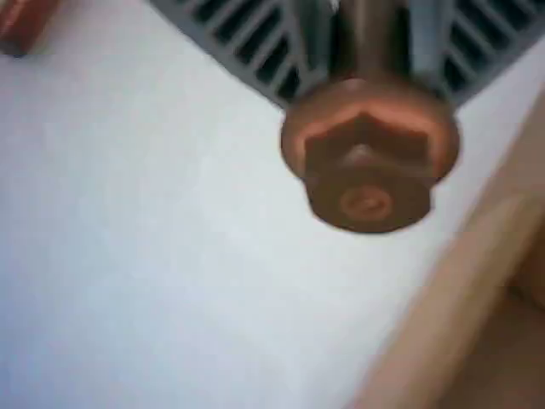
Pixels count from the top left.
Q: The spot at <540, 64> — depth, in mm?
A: 180 millimetres
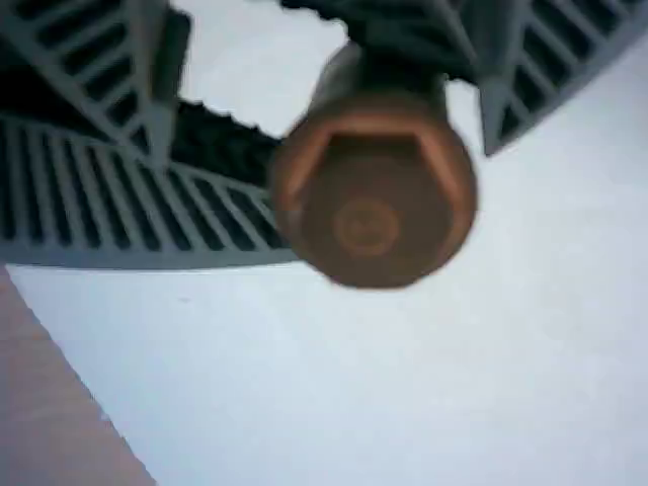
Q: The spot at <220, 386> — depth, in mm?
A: 214 millimetres
